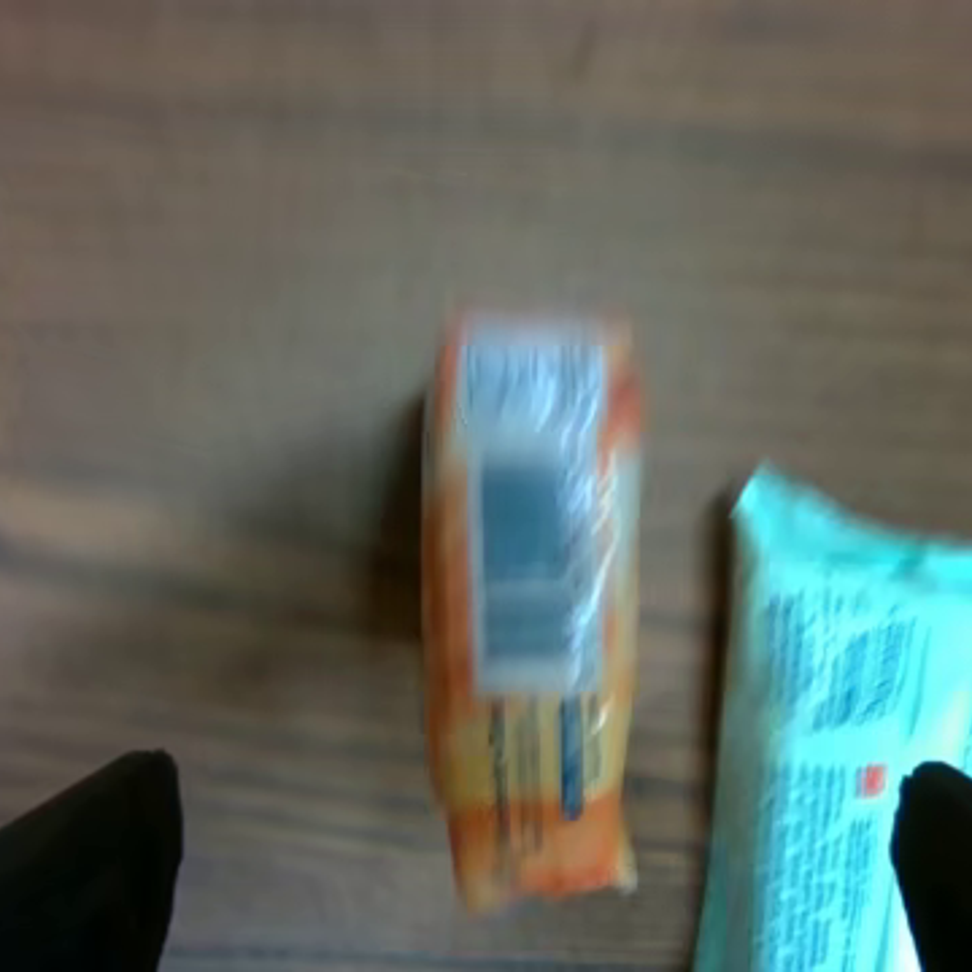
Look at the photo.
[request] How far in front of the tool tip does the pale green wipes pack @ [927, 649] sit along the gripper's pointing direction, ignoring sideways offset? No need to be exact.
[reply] 2in
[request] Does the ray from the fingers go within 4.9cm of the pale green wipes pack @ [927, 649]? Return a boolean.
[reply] False
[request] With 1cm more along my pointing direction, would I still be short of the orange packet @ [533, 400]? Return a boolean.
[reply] True
